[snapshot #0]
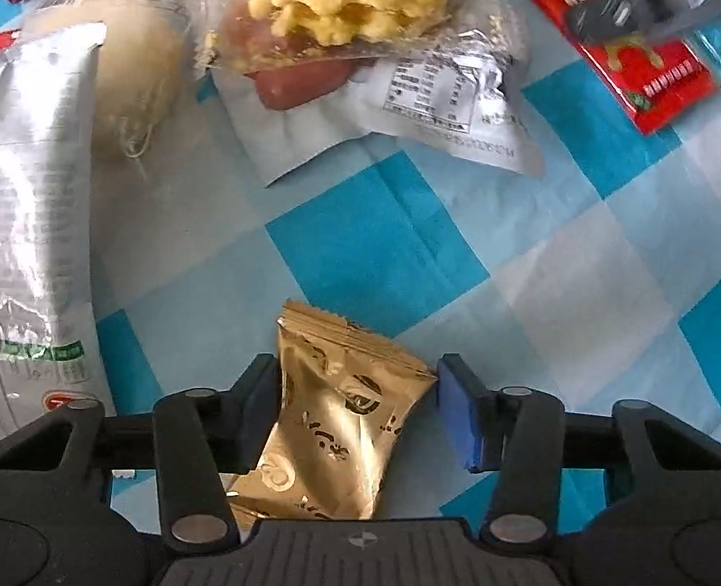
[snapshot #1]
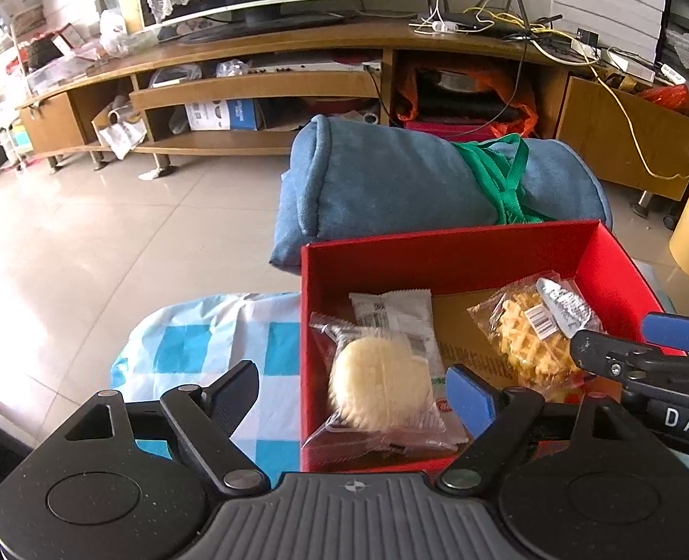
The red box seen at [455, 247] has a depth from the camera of 302 millimetres.
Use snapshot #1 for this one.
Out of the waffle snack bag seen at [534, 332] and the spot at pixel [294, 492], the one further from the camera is the waffle snack bag seen at [534, 332].
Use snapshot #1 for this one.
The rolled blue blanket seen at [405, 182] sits 325 millimetres from the camera.
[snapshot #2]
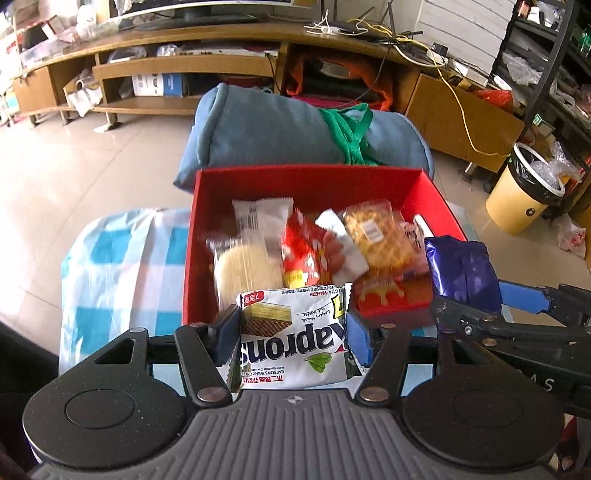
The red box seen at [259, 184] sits 307 millimetres from the camera.
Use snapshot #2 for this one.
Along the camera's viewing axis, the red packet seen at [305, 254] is 225 millimetres out.
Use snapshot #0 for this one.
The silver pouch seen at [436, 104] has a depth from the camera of 167 millimetres.
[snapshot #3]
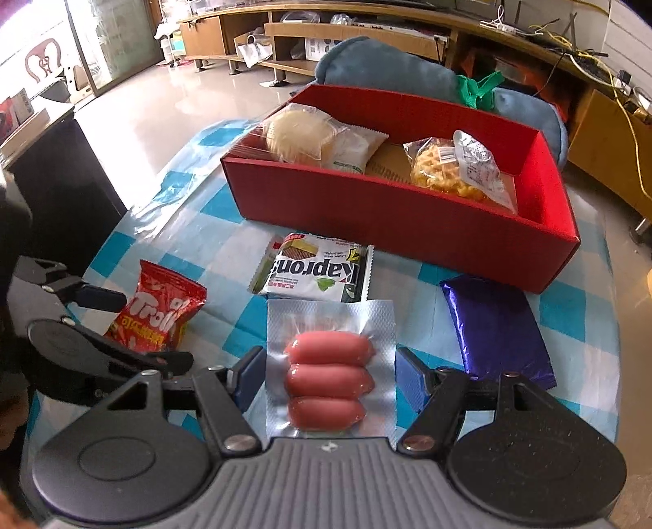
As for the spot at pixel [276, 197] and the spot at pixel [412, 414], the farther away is the spot at pixel [276, 197].
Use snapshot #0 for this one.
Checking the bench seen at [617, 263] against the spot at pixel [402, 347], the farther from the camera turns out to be the bench seen at [617, 263].
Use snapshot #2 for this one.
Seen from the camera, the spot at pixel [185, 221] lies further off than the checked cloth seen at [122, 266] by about 47 millimetres.
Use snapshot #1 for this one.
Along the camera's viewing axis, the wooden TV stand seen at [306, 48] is 746 millimetres out.
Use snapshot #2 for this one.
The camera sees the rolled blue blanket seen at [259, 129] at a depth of 307 millimetres.
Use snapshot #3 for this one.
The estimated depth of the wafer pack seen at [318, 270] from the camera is 221 millimetres.
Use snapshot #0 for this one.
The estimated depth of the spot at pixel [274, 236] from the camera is 171 millimetres.
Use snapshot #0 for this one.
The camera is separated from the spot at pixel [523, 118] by 184 millimetres.
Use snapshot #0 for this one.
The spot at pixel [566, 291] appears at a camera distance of 170 millimetres.
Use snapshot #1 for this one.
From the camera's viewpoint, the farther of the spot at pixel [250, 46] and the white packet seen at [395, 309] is the spot at pixel [250, 46].
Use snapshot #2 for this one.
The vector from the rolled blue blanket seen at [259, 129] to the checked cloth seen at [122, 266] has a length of 229 millimetres.
